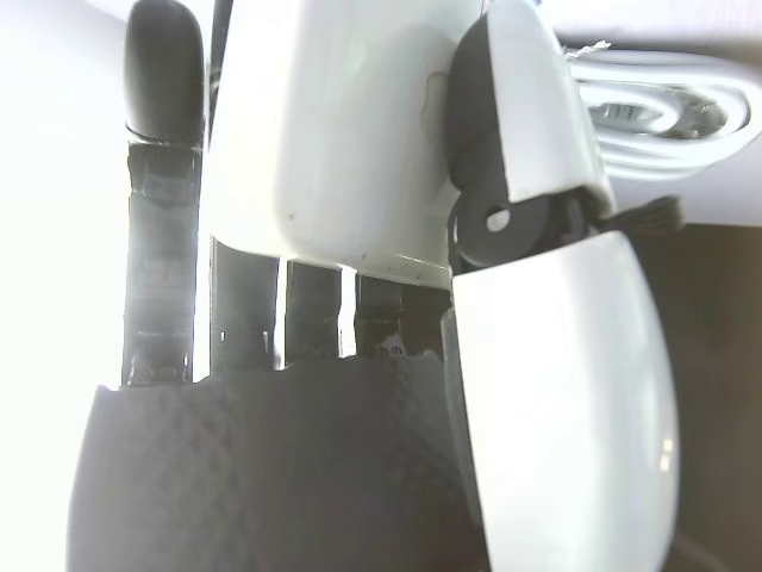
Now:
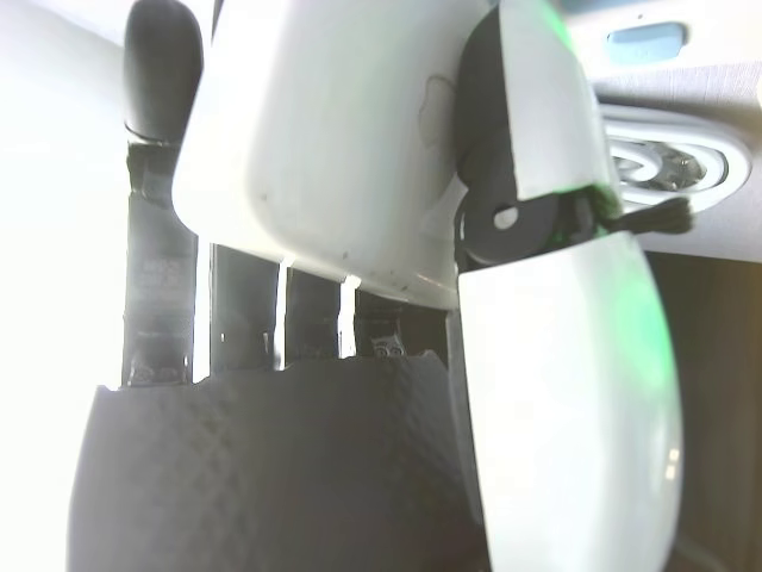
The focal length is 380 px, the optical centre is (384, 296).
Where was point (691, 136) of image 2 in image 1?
[712, 76]
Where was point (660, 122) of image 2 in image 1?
[678, 64]
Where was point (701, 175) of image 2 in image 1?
[723, 121]
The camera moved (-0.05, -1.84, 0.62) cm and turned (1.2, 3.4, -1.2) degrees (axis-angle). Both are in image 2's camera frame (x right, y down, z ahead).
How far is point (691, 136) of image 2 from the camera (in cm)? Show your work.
Match in image 1: (712, 76)
Lens distortion: too large to triangulate
Estimated depth ≈ 15.6 cm
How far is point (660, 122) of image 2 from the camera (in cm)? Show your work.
Match in image 1: (678, 64)
Lens distortion: too large to triangulate
Estimated depth ≈ 15.7 cm
